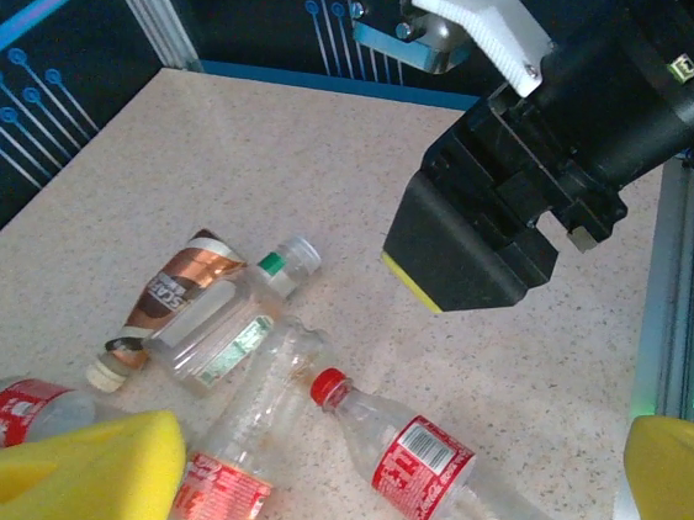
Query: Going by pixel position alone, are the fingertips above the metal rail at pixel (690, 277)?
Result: no
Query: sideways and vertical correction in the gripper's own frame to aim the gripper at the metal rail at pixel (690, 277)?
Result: right: 10.3 in, down: 5.2 in
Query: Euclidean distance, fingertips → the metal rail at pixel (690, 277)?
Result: 16.9 in
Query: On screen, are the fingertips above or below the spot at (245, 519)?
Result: above
